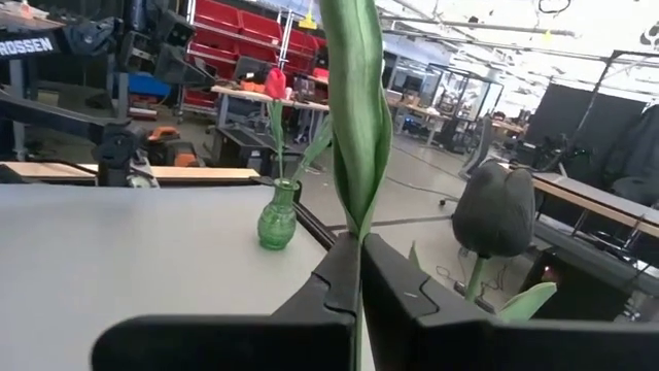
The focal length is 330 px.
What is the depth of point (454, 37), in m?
5.148
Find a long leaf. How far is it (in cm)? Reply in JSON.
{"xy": [319, 143], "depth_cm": 59.2}
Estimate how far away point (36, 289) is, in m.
0.425
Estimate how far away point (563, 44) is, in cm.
417.8
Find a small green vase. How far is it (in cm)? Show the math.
Location: (278, 222)
Edges: (271, 248), (288, 180)
Apparent span = sqrt((288 - 271)^2 + (248 - 180)^2) = 70 px
True span: about 13.7 cm
Distance = focal length * true span / apparent span = 330 * 13.7 / 70 = 64.6 cm
